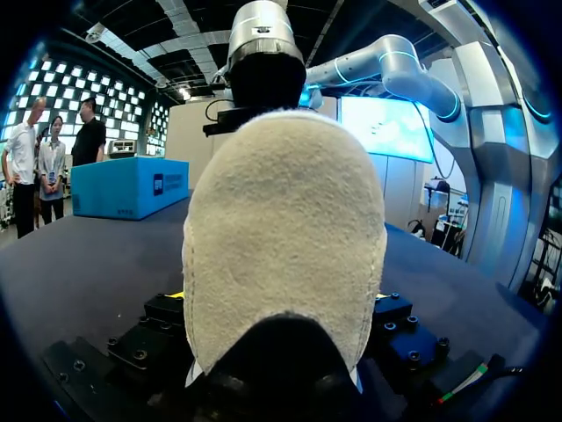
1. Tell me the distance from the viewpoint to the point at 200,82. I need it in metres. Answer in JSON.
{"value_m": 4.286}
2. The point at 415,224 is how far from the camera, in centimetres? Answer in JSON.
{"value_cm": 218.8}
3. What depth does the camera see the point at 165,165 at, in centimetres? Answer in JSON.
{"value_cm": 44.4}
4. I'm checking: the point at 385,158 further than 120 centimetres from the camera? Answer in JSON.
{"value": true}
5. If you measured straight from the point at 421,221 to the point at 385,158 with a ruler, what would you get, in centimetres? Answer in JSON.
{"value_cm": 110.3}
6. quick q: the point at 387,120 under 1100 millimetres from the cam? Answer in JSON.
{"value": false}
